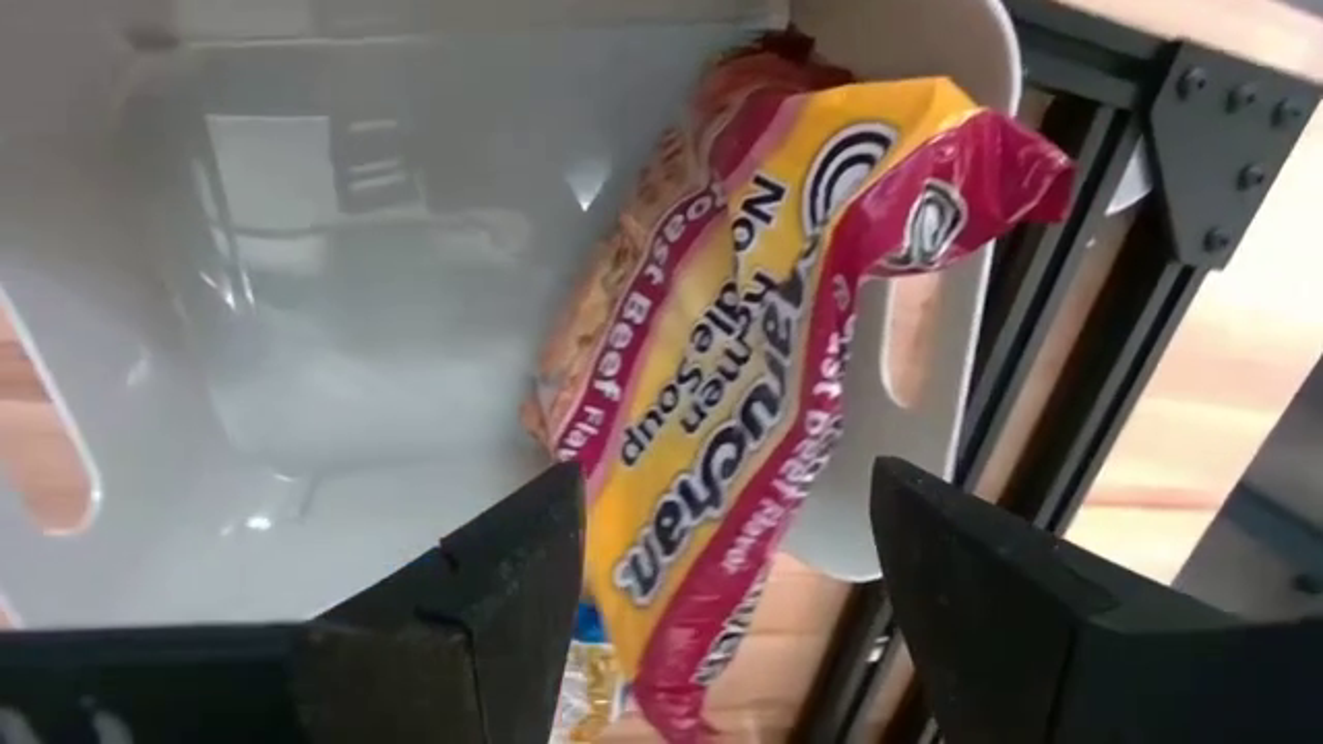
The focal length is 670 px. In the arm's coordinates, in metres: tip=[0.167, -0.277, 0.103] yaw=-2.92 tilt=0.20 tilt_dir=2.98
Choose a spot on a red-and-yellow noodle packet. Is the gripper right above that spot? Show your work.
Red-and-yellow noodle packet: pixel (765, 352)
Spot straight below the gripper: (713, 429)
Error right in the image ≈ 0.010 m
Error up in the image ≈ 0.015 m
Image right, in the arm's axes = (cos(yaw), sin(yaw)) = (cos(-2.92), sin(-2.92)) = (-0.976, -0.220)
Image up, in the arm's axes = (-sin(yaw), cos(yaw)) = (0.220, -0.976)
Move = error right × image right + error up × image up = 0.010 × (-0.976, -0.220) + 0.015 × (0.220, -0.976) = (-0.006, -0.017) m
Target = tip + move = (0.167, -0.277) + (-0.006, -0.017) = (0.161, -0.294) m
Distance to move = √((-0.006)² + (-0.017)²) = 0.018 m
Lined up (within 0.02 m)? 0.018 < 0.02, so yes
